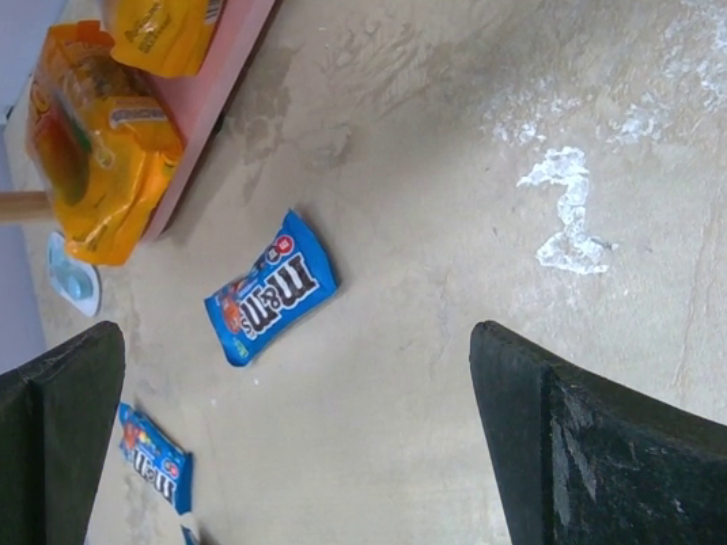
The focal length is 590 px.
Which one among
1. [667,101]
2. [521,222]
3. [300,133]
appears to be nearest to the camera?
[667,101]

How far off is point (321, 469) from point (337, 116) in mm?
242

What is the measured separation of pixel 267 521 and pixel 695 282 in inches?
14.23

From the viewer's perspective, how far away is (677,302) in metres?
0.254

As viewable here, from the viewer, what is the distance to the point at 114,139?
41.9 cm

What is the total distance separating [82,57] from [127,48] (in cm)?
9.0

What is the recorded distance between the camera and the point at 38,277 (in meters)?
0.792

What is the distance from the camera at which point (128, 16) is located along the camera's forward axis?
0.367m

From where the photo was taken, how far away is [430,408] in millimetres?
346

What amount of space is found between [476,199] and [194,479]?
391mm

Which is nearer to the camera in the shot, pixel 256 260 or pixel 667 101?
pixel 667 101

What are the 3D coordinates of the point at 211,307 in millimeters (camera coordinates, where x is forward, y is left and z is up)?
(466, 123, -28)

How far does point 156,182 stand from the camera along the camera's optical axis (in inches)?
16.67

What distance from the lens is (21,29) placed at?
677mm

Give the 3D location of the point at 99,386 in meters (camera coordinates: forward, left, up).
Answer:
(0.125, 0.058, -0.025)

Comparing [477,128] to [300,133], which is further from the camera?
[300,133]

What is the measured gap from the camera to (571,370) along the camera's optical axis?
0.368 feet

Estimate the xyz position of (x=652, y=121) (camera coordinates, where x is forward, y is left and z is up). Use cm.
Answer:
(25.3, -11.7, 6.2)

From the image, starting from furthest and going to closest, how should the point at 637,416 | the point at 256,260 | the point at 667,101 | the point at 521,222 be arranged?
the point at 256,260 > the point at 521,222 > the point at 667,101 > the point at 637,416

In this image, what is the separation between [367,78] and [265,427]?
26.9cm

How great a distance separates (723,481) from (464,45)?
27.8 centimetres

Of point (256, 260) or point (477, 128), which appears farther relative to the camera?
point (256, 260)

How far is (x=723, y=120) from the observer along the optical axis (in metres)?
0.237
